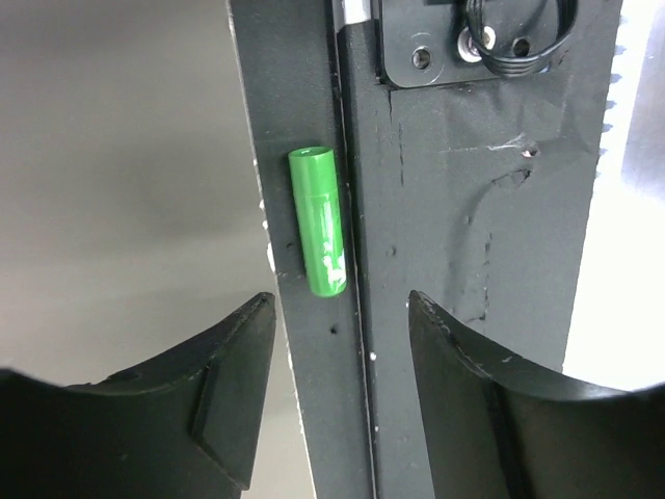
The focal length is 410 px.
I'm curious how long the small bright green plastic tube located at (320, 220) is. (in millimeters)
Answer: 69 millimeters
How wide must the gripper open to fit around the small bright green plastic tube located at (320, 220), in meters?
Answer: 0.018 meters
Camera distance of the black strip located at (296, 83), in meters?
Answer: 0.161 meters
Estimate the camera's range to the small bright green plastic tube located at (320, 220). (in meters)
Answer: 0.173 meters
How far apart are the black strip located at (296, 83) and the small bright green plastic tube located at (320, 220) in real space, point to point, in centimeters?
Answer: 5.6 centimeters
